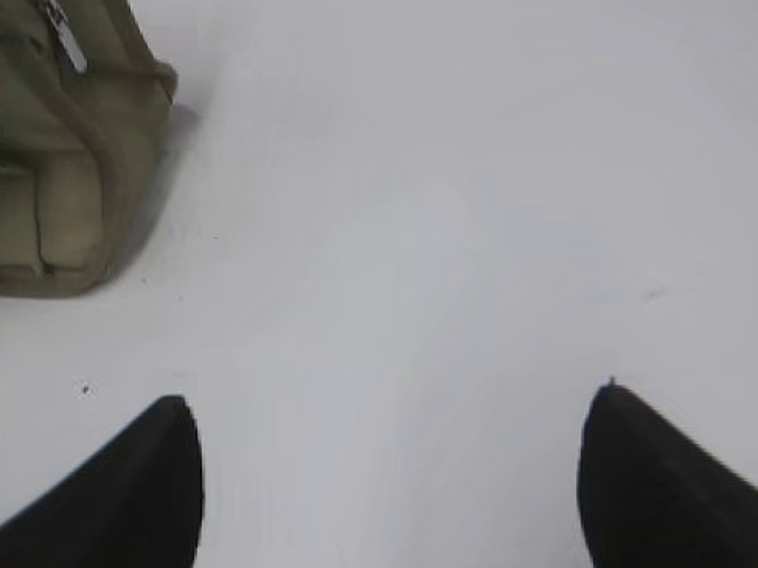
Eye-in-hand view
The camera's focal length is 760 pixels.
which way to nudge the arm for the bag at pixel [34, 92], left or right Left, judging by the image.
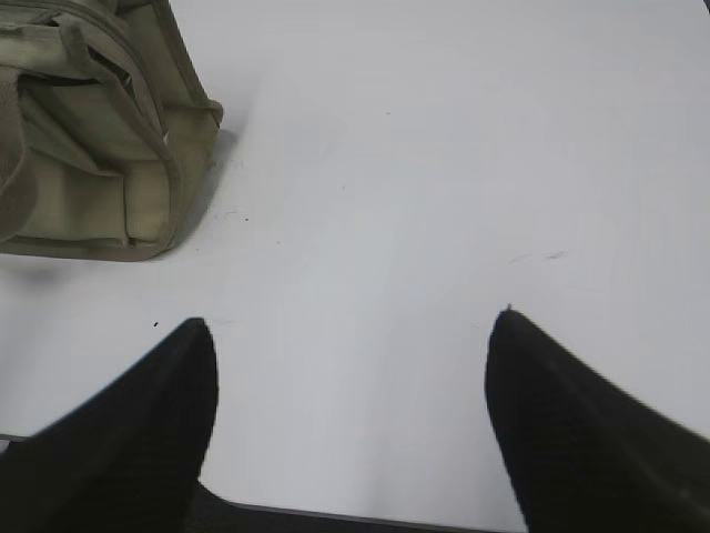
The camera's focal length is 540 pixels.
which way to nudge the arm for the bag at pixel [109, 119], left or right Left, judging by the image.
